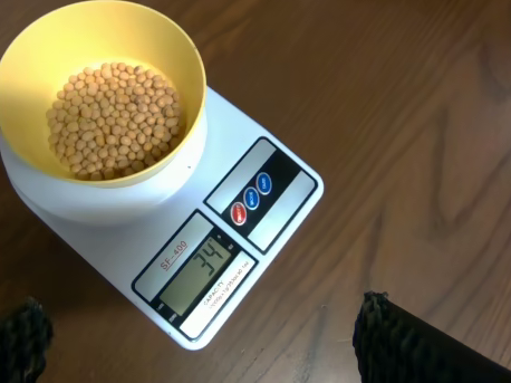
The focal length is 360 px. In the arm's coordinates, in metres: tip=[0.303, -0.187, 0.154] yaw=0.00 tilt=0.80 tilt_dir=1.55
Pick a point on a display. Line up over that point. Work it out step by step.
Display: pixel (205, 265)
Going straight down, the gripper lands at: (198, 321)
Error right in the image ≈ 0.004 m
Error up in the image ≈ 0.036 m
Image right, in the arm's axes = (cos(yaw), sin(yaw)) = (cos(0.00), sin(0.00)) = (1.000, 0.000)
Image up, in the arm's axes = (-sin(yaw), cos(yaw)) = (0.000, 1.000)
Move = error right × image right + error up × image up = 0.004 × (1.000, 0.000) + 0.036 × (0.000, 1.000) = (0.004, 0.036) m
New position = tip + move = (0.303, -0.187) + (0.004, 0.036) = (0.307, -0.151) m
Length of the move = √(0.004² + 0.036²) = 0.036 m
Lined up to begin with (within 0.02 m)? 0.036 ≥ 0.02, so no
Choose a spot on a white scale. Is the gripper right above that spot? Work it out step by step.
White scale: pixel (230, 132)
Going straight down, the gripper lands at: (198, 321)
Error right in the image ≈ 0.021 m
Error up in the image ≈ 0.131 m
Image right, in the arm's axes = (cos(yaw), sin(yaw)) = (cos(0.00), sin(0.00)) = (1.000, 0.000)
Image up, in the arm's axes = (-sin(yaw), cos(yaw)) = (0.000, 1.000)
Move = error right × image right + error up × image up = 0.021 × (1.000, 0.000) + 0.131 × (0.000, 1.000) = (0.021, 0.131) m
New position = tip + move = (0.303, -0.187) + (0.021, 0.131) = (0.324, -0.056) m
Length of the move = √(0.021² + 0.131²) = 0.133 m
Lined up (within 0.02 m)? 0.133 ≥ 0.02, so no
